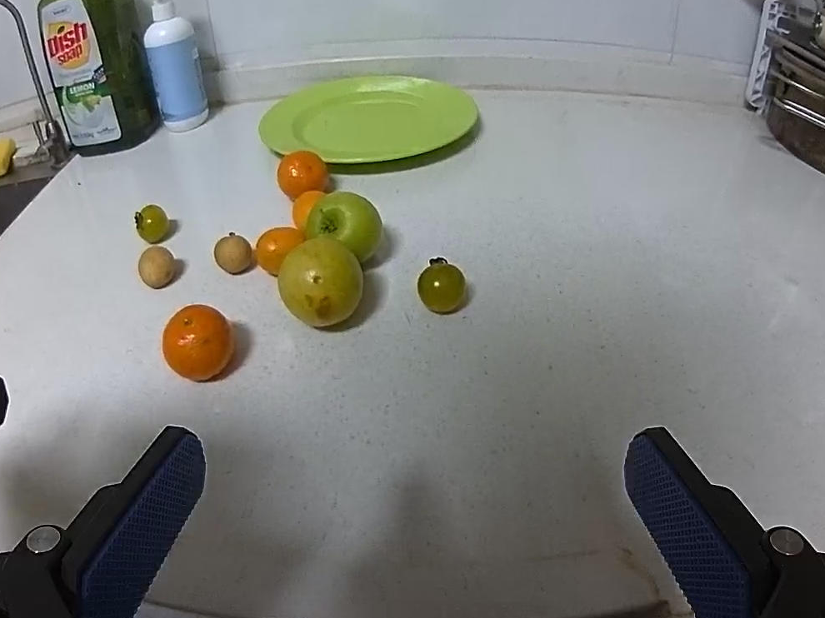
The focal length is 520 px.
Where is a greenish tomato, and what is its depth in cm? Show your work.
Pixel: (442, 288)
Endpoints: (420, 273), (463, 302)
Size in the image = √((463 − 420)² + (302 − 273)²) = 52 px
Actual size ≈ 3.0 cm
Depth = focal length × actual size ÷ size in the image = 520 × 3.0 ÷ 52 = 30.0 cm
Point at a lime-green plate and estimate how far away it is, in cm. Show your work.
Pixel: (358, 119)
Endpoints: (259, 131), (476, 107)
Size in the image = √((476 − 259)² + (131 − 107)²) = 218 px
Actual size ≈ 21.9 cm
Depth = focal length × actual size ÷ size in the image = 520 × 21.9 ÷ 218 = 52.2 cm
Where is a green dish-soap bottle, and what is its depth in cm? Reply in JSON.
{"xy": [85, 14], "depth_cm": 41.2}
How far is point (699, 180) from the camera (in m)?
0.431
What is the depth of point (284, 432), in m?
0.245
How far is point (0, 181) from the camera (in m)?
0.553
